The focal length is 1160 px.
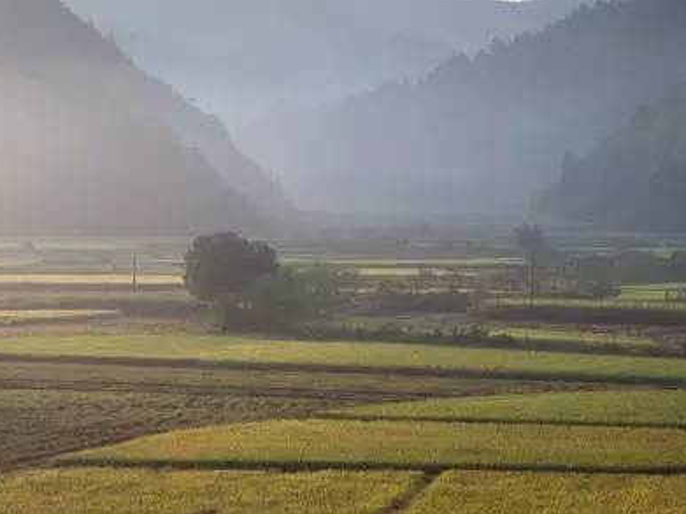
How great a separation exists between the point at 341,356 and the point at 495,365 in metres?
7.76

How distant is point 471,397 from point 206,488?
62.7 feet

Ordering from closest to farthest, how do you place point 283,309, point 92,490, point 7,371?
point 92,490
point 7,371
point 283,309

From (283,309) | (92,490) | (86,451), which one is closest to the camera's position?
(92,490)

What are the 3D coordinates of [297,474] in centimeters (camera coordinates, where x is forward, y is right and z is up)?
(3182, -124, -594)

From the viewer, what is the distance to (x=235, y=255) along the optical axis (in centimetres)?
7815

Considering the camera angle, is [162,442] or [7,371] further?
[7,371]

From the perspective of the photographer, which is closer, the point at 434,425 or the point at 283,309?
the point at 434,425

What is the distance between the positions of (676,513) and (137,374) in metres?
30.5

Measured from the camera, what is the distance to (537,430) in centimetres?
3856

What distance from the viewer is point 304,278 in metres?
77.9

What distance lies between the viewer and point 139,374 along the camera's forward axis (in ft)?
173

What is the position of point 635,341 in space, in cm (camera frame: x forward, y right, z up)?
(6651, 1682, -484)

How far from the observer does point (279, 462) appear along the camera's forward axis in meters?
33.3

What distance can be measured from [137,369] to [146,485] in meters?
24.1

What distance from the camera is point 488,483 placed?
30.9 meters

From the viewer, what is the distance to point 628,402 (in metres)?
44.0

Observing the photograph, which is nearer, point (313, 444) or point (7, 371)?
point (313, 444)

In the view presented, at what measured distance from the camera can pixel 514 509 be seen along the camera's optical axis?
28.0 m

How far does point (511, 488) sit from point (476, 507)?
2.38m

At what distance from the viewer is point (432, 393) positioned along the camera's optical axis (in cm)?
4806

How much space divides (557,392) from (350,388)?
8.70 metres

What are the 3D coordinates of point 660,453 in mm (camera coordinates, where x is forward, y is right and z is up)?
(34561, 9457, -5852)
